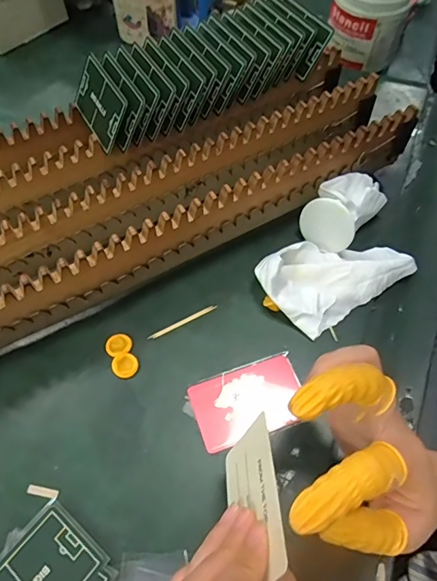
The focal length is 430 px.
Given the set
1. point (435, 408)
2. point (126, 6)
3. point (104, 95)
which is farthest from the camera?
point (435, 408)

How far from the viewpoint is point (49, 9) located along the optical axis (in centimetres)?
56.9

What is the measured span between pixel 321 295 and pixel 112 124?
0.763 ft

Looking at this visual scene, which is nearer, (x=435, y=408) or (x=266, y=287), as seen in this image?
(x=266, y=287)

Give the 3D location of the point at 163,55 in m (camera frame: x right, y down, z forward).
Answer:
(-0.049, -0.210, 0.387)

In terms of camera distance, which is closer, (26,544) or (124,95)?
(26,544)

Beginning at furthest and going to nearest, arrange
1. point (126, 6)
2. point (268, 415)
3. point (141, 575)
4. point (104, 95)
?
1. point (126, 6)
2. point (104, 95)
3. point (268, 415)
4. point (141, 575)

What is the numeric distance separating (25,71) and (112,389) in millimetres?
446

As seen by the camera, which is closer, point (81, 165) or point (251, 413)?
point (251, 413)

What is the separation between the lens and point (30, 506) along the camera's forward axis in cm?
30.2

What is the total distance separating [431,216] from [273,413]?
0.885ft

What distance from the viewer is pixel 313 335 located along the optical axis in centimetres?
36.6

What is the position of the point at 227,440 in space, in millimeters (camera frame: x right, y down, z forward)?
(7, 113, 324)

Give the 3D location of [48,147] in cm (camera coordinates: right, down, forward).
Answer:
(-15.9, -13.4, 40.3)

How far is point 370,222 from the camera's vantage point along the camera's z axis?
1.426ft

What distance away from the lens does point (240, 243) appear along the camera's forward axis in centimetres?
41.8

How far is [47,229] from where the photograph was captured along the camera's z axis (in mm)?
350

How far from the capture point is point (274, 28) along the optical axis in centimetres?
41.2

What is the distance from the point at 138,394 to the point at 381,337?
0.215 metres

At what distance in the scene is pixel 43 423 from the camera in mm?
329

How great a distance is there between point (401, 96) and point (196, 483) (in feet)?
1.608

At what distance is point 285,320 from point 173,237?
0.392 feet

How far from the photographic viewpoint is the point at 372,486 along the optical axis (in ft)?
0.625
